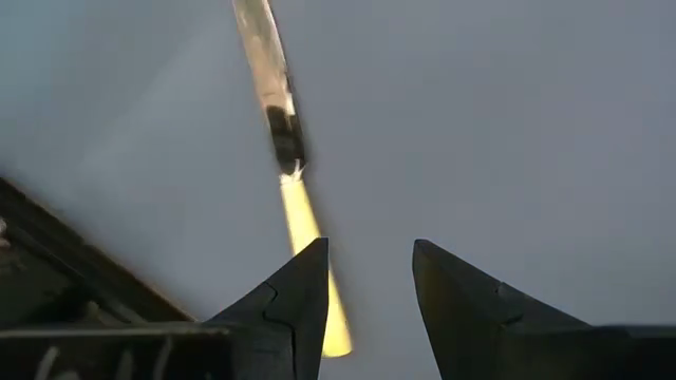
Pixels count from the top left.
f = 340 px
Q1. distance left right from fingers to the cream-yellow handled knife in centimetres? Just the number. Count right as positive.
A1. -4.9

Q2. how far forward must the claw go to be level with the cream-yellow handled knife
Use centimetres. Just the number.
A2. 7.6

